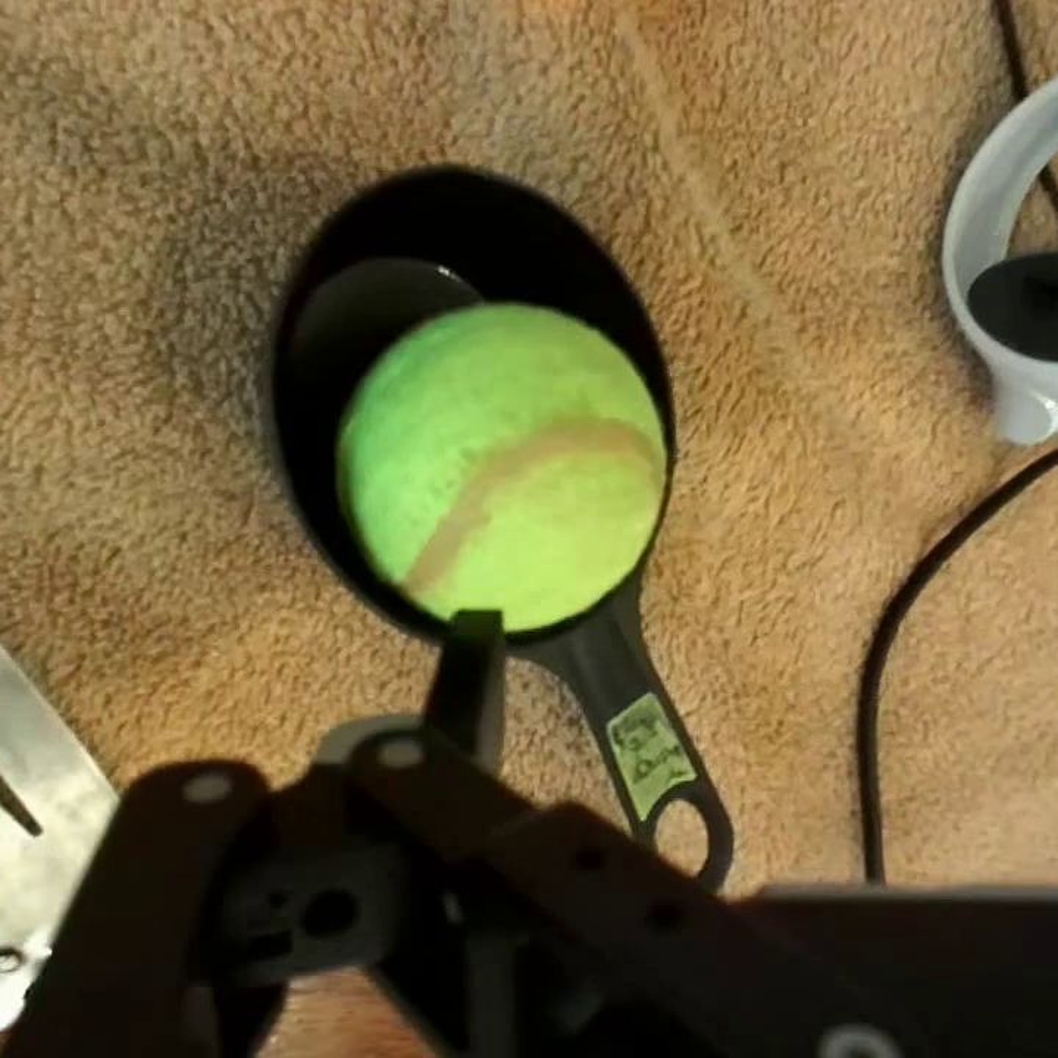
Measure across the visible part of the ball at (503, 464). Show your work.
True span ≈ 6.1 cm
Opposite edges: (340, 432), (662, 496)
Span in pixels = √((662 − 340)² + (496 − 432)²) = 328 px
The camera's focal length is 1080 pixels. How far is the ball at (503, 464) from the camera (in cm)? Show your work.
Distance = focal length × true span / span in pixels = 1080 × 6.1 / 328 = 20.1 cm
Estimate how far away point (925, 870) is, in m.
0.324
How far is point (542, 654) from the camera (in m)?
0.218
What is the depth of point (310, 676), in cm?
23.0
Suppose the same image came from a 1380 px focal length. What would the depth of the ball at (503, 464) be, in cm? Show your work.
Distance = focal length × true span / span in pixels = 1380 × 6.1 / 328 = 25.7 cm
